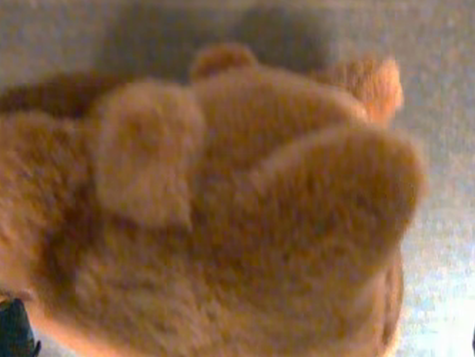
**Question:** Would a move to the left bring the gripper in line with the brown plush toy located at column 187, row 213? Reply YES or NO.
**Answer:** YES

